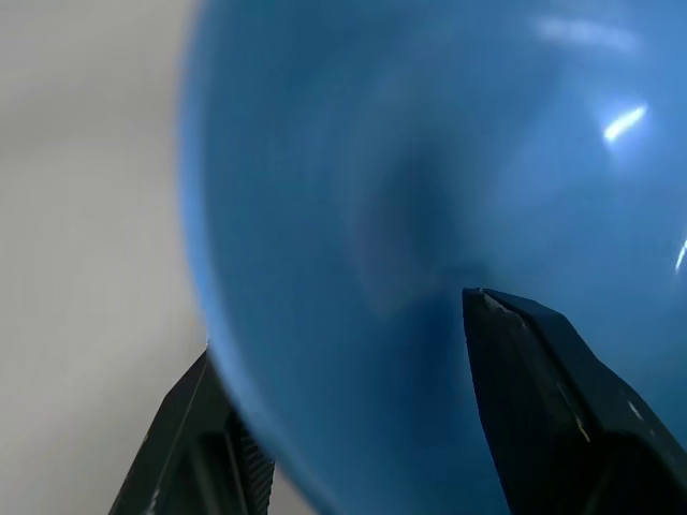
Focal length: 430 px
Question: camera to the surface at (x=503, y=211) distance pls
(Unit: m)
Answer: 0.109

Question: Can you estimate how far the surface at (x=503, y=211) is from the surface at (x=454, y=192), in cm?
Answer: 1.5

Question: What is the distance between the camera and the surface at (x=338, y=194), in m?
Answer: 0.093

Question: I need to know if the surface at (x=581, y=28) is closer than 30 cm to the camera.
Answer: yep

